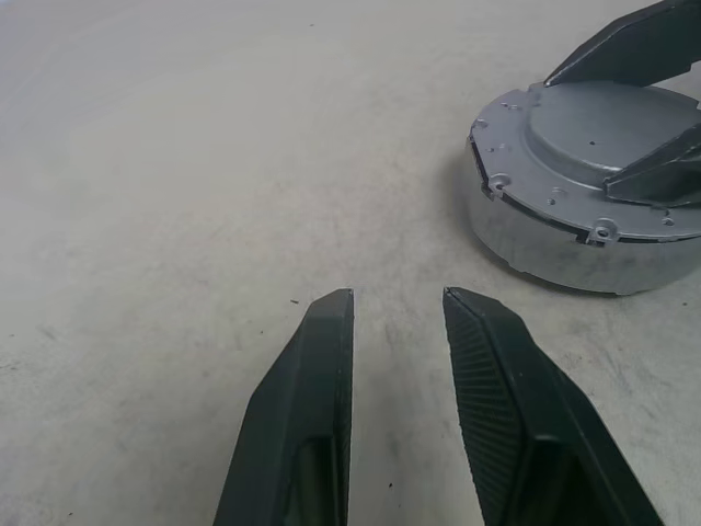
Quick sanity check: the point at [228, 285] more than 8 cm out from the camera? yes
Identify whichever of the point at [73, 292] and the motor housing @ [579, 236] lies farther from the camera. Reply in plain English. My answer is the point at [73, 292].
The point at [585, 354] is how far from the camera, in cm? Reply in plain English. That's 11.6 cm.
